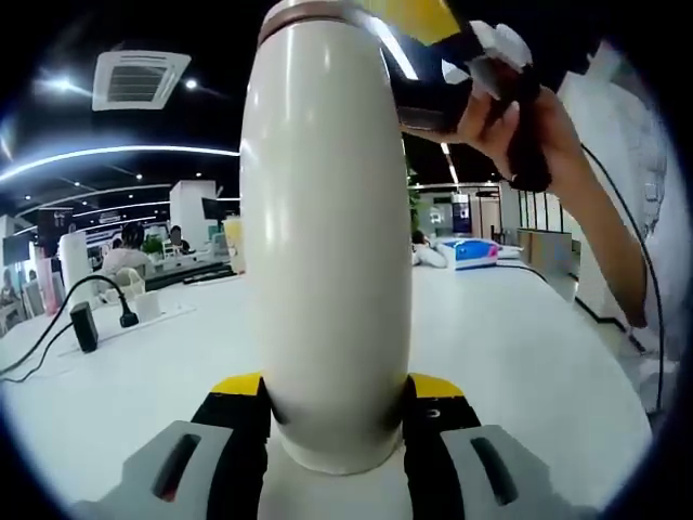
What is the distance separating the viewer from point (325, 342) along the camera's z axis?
0.067 meters

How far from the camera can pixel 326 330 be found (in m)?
0.066

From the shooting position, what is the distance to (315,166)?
0.059m

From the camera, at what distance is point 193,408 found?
0.365ft

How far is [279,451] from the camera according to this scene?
3.72 inches

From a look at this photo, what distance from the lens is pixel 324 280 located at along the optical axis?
0.064 meters
